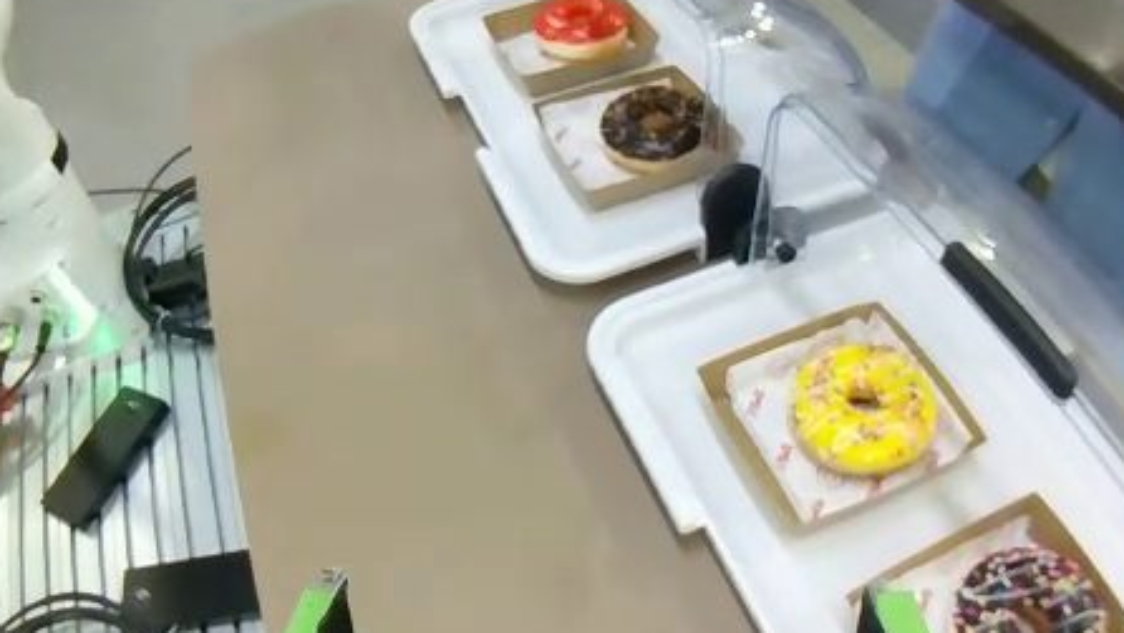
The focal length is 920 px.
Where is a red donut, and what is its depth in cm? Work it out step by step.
Position in the image: (580, 23)
Endpoints: (535, 25), (628, 25)
Apparent span = 628 - 535 = 93 px
Physical span ≈ 9.1 cm
Distance = focal length × physical span / apparent span = 920 × 9.1 / 93 = 90.0 cm
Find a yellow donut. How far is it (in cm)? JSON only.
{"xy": [865, 407], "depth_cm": 54.7}
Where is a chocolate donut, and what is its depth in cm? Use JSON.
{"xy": [1026, 614], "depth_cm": 44.1}
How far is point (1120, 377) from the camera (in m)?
0.354
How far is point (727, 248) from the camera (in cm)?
65.2
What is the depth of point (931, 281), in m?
0.633
